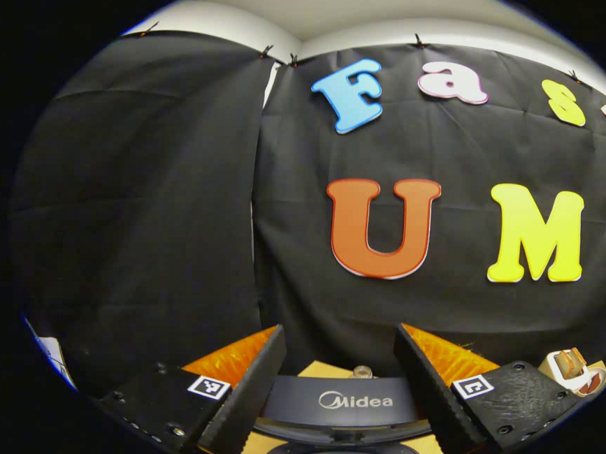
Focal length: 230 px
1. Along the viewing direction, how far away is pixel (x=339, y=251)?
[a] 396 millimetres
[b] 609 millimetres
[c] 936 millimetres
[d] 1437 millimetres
[b] 609 millimetres
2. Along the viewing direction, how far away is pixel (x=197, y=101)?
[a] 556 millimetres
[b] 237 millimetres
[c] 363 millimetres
[a] 556 millimetres
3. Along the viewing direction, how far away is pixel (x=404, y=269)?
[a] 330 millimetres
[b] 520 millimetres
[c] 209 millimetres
[b] 520 millimetres
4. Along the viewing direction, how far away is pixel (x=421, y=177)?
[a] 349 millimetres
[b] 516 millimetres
[b] 516 millimetres
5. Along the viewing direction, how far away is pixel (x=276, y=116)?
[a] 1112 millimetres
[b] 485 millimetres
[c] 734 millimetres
[c] 734 millimetres
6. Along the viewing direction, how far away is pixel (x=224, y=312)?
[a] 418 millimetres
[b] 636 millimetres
[b] 636 millimetres
